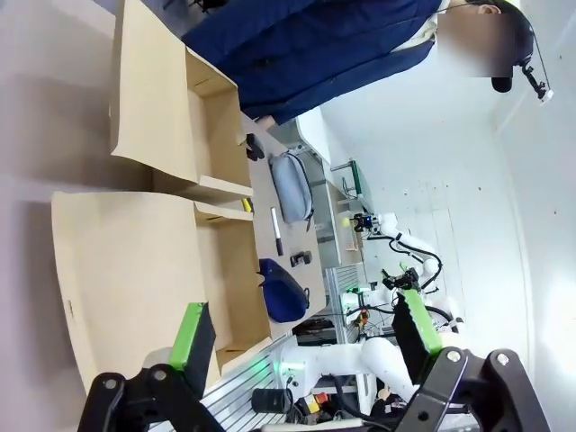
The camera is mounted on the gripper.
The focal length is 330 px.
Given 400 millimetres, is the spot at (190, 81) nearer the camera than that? No
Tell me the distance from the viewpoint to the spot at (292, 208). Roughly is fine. 1012 millimetres or so.
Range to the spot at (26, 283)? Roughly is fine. The spot at (26, 283) sits about 255 millimetres away.
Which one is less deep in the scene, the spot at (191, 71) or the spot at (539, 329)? The spot at (191, 71), by the look of it.
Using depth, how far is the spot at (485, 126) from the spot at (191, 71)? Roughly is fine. My estimate is 3632 millimetres.
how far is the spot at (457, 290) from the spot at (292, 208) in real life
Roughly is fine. Roughly 2741 millimetres in a straight line.
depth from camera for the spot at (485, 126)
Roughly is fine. Somewhere near 3132 millimetres.
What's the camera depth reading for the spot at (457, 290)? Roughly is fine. 3001 millimetres, roughly.
